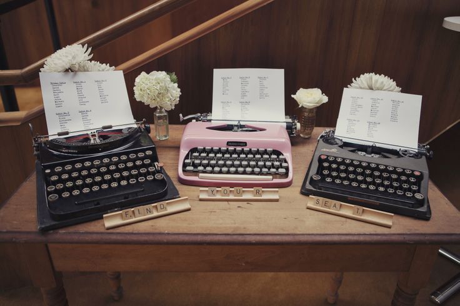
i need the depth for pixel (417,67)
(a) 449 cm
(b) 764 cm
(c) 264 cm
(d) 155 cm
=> (d) 155 cm
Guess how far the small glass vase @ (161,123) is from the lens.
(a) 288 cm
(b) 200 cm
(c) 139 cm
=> (c) 139 cm
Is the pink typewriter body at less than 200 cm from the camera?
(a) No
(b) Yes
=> (b) Yes
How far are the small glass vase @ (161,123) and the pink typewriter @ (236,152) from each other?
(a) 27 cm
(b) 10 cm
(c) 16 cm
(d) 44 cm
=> (a) 27 cm
